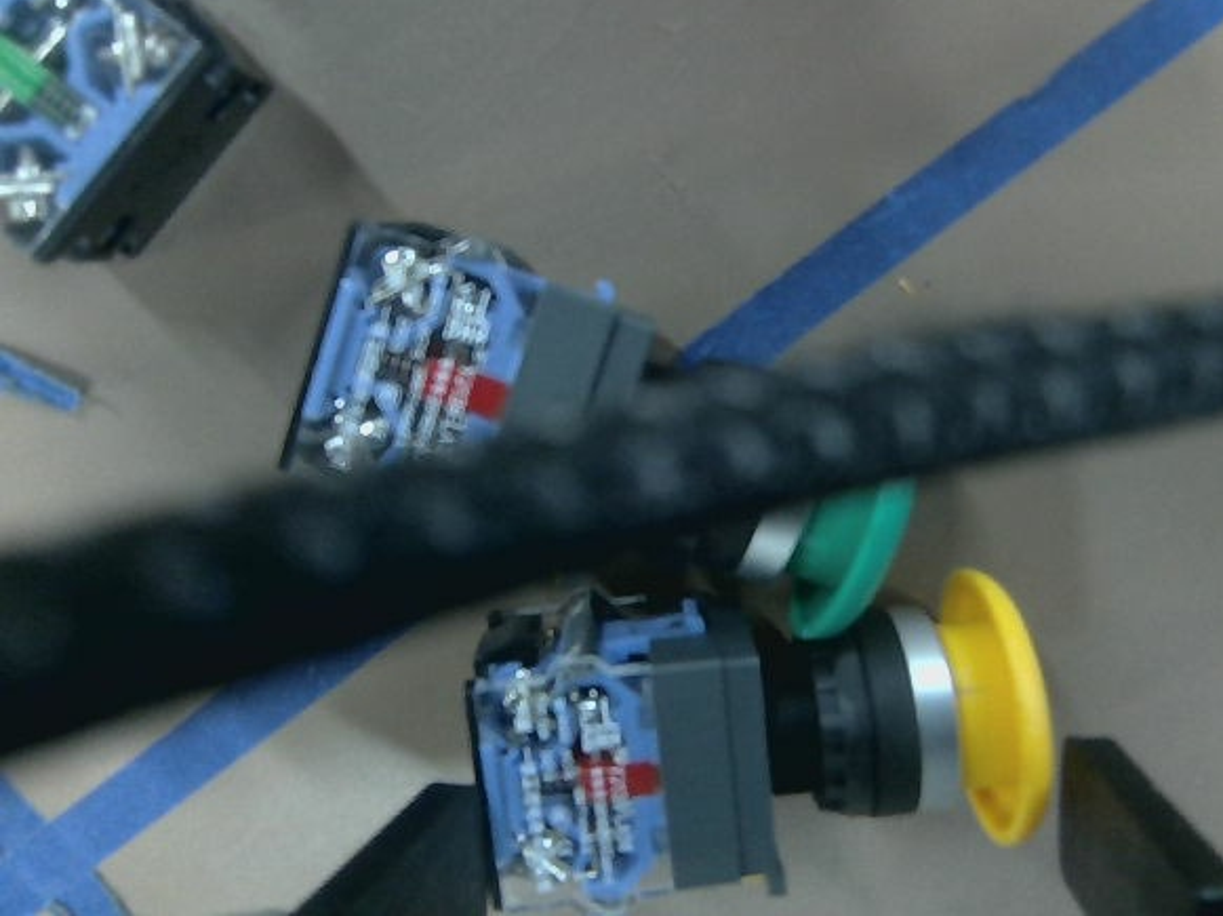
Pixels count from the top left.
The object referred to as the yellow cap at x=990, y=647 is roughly 3.7 centimeters long.
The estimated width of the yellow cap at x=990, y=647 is 1.2 centimeters.
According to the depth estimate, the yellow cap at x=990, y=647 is 13.4 centimeters from the camera.
